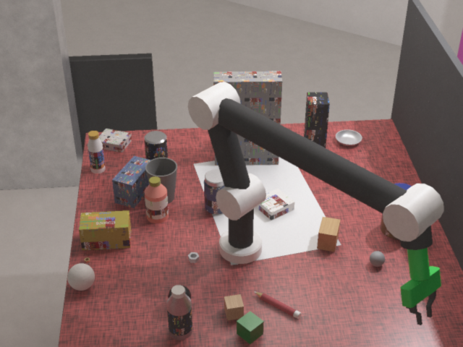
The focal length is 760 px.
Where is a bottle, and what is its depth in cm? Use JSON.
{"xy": [179, 314], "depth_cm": 170.7}
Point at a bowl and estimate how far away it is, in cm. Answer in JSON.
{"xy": [348, 137], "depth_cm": 242.2}
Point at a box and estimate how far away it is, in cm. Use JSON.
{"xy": [317, 117], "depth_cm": 225.2}
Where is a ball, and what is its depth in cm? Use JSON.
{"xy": [377, 259], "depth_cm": 193.0}
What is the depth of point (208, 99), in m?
1.756
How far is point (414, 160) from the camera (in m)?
2.291
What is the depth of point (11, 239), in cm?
333.4
